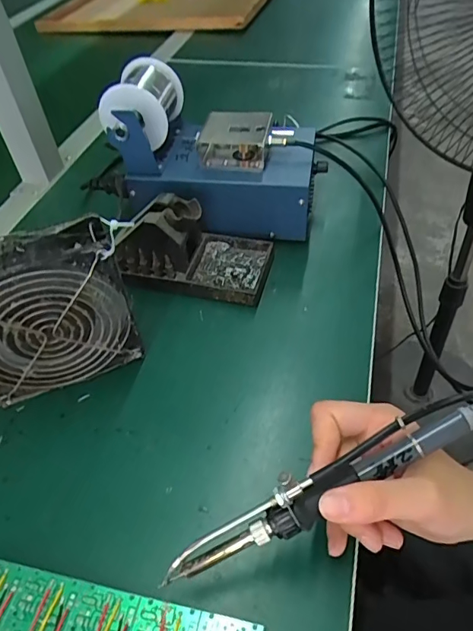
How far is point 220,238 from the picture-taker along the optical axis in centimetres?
47.2

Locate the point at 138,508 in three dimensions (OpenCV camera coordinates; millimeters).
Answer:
(-65, 127, 310)

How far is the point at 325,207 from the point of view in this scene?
1.726 feet

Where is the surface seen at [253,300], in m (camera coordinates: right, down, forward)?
(0.015, -0.013, 0.423)

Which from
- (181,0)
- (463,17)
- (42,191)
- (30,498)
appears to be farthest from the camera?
(181,0)

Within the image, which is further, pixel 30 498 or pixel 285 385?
pixel 285 385

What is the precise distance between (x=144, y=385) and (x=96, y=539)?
0.11 meters

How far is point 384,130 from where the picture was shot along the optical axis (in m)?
0.63

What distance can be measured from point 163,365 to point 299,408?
113 millimetres

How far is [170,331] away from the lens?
0.40m

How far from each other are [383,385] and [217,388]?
943mm

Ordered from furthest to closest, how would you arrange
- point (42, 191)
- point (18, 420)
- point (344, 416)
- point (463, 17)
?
point (42, 191)
point (463, 17)
point (18, 420)
point (344, 416)

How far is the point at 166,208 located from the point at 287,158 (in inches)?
5.36

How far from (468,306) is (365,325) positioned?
109.9 centimetres

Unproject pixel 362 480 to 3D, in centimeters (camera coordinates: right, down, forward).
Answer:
(6.6, 8.6, 24.6)

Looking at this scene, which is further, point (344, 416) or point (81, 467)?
point (81, 467)

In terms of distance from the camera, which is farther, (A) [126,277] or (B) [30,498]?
(A) [126,277]

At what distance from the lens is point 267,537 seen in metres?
0.25

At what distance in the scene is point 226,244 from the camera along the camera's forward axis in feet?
1.55

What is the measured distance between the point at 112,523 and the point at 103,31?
3.404 ft

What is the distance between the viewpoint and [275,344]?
40.1 centimetres

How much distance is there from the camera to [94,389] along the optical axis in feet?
1.22

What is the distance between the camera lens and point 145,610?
0.26m
